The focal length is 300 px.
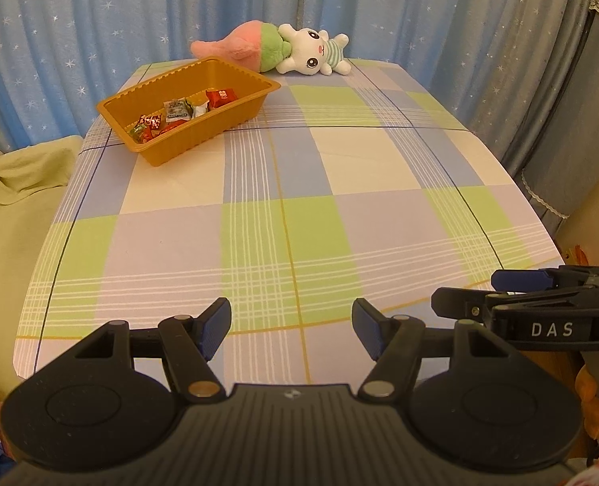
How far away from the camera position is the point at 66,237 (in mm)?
317

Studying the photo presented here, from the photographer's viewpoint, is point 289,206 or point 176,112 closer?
point 289,206

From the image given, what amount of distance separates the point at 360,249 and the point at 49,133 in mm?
1221

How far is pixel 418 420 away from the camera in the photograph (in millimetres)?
49

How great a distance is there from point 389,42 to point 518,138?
883mm

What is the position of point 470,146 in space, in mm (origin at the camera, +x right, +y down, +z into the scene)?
(362, -200, 530)

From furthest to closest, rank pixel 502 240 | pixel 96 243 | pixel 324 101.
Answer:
pixel 324 101 → pixel 502 240 → pixel 96 243

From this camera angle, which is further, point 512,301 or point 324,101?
point 324,101

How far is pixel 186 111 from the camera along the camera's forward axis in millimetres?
465

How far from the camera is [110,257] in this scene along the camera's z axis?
0.310 metres

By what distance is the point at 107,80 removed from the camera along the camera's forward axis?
0.725 meters

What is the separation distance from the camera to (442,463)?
38 millimetres

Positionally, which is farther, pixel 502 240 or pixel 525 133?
pixel 525 133

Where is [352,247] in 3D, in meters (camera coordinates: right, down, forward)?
(0.063, 0.006, 0.353)

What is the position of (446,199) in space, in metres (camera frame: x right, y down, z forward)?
(0.228, -0.065, 0.421)

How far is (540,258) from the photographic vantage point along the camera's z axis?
36.4 centimetres

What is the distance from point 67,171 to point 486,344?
115.8 centimetres

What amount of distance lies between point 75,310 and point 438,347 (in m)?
0.350

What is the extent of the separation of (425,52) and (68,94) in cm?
128.2

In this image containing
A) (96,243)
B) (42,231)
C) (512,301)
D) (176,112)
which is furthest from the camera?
(42,231)

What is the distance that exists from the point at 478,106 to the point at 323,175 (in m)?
1.195

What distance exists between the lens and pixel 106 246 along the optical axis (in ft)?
1.044

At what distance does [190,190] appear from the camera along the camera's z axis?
387 mm
